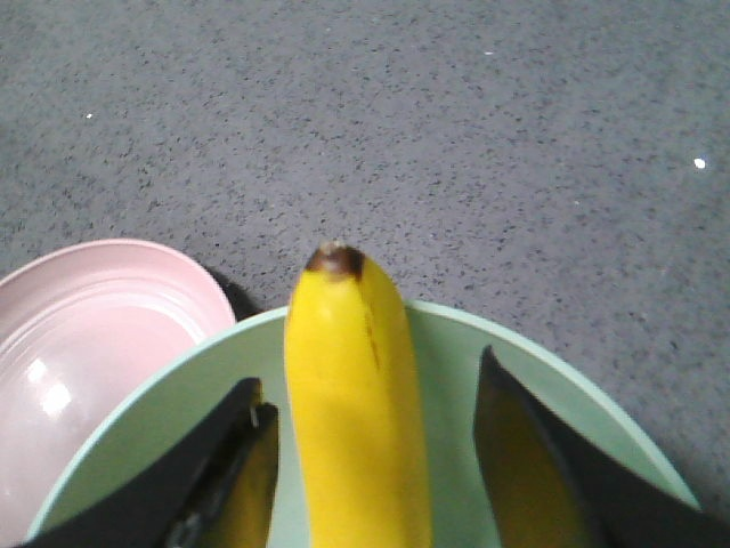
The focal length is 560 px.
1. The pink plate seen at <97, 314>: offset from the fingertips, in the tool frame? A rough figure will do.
Shift 6 inches to the left, 3 inches down and 8 inches forward.
